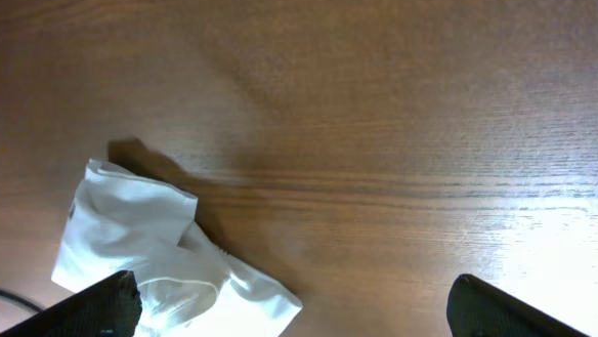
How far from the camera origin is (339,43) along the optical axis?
21.8cm

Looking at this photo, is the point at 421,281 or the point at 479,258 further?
the point at 421,281

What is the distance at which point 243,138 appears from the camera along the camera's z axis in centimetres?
26.6

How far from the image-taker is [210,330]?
12.59 inches

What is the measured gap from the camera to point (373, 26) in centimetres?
20.8

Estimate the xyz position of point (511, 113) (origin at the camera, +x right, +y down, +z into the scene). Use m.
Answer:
(0.133, -0.035, 0.208)

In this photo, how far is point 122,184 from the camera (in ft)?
0.943

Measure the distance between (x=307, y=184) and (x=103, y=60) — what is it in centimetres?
19.8

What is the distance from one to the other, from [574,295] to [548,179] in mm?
100

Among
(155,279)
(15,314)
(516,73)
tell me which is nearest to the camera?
(516,73)

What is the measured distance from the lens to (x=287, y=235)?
0.969 feet

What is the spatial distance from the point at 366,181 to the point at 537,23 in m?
0.140

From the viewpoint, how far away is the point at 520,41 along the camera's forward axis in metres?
0.191

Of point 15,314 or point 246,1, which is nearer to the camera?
point 246,1

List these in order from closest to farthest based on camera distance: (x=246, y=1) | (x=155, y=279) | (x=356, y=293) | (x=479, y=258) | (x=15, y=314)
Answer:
(x=246, y=1)
(x=479, y=258)
(x=155, y=279)
(x=356, y=293)
(x=15, y=314)

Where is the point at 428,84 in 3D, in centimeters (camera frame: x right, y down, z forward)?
(8.3, -5.4, 21.4)

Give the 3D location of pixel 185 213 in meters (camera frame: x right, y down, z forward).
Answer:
(-0.103, 0.041, 0.302)

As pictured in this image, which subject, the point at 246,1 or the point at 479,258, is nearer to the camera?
the point at 246,1

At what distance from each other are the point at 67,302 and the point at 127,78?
24.5cm

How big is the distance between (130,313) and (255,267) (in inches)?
9.42

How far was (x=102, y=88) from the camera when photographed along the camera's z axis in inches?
11.13

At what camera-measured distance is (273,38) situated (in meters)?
0.227

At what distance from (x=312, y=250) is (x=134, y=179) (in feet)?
0.554
